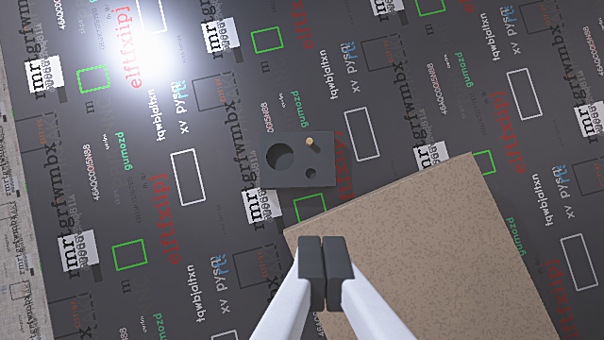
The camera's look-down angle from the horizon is 83 deg.
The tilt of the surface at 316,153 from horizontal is 0 deg.
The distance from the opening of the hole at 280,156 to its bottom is 0.010 meters.
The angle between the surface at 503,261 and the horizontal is 0 deg.
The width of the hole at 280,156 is 0.023 meters.
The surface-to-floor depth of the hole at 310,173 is 0.005 meters.
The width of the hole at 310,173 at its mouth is 0.009 meters.
